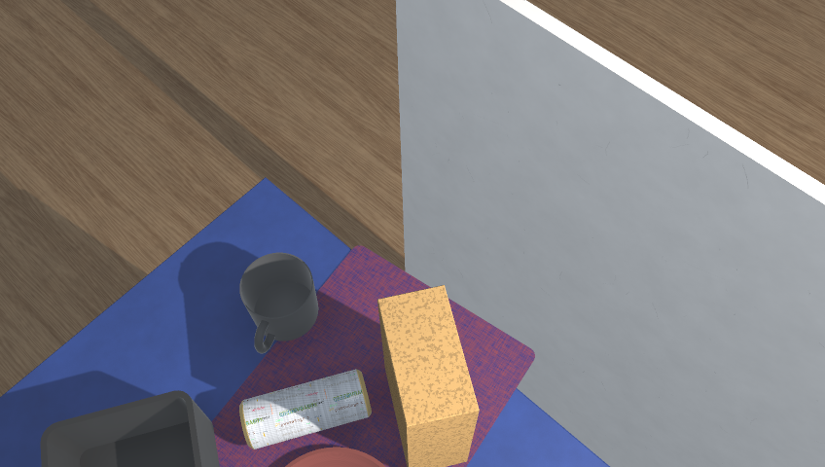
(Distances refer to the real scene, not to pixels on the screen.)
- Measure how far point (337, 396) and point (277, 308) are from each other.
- 6 inches
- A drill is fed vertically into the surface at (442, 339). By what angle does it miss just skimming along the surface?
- 90 degrees
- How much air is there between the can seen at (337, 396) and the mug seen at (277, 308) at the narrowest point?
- 2 inches
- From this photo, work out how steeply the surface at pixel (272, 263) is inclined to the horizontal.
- 88 degrees
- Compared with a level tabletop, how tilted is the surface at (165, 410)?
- 90 degrees
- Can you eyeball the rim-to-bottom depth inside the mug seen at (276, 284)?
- 3 inches
